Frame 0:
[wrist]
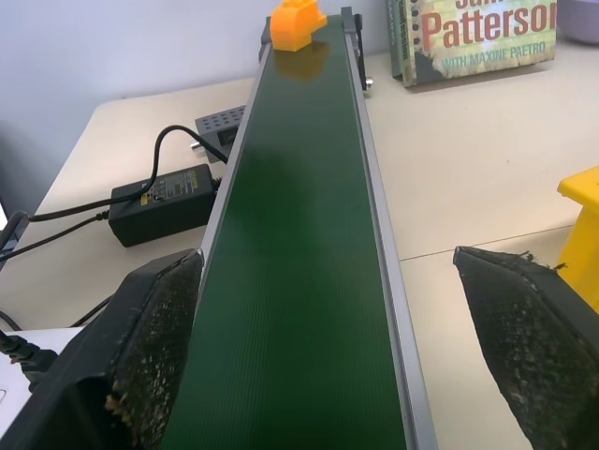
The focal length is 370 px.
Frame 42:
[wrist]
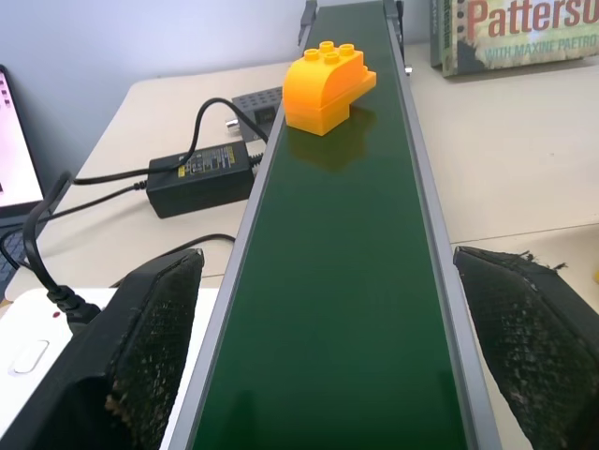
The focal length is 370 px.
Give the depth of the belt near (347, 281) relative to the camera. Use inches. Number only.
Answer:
5.8
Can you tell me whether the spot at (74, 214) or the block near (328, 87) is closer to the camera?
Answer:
block near (328, 87)
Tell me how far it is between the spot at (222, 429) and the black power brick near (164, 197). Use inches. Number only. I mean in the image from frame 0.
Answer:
8.9
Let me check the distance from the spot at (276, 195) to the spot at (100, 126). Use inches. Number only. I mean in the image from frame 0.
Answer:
16.5
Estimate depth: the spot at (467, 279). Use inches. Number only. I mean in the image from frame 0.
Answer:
3.6
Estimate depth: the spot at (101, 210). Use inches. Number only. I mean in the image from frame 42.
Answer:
13.4
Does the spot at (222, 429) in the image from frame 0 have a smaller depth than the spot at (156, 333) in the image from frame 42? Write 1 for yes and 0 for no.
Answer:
0
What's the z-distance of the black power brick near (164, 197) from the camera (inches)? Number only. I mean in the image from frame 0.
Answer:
12.1
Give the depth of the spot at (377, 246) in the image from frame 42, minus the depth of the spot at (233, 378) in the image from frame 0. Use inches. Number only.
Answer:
1.1
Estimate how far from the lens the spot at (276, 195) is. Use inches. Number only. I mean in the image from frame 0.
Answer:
8.3
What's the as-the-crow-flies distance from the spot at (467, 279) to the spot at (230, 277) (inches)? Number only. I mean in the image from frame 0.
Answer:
4.2
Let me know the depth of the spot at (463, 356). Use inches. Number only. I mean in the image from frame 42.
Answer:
4.7
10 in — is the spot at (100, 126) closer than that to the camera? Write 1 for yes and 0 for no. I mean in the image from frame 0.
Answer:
0
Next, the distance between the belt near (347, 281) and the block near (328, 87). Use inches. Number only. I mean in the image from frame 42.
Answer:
5.1
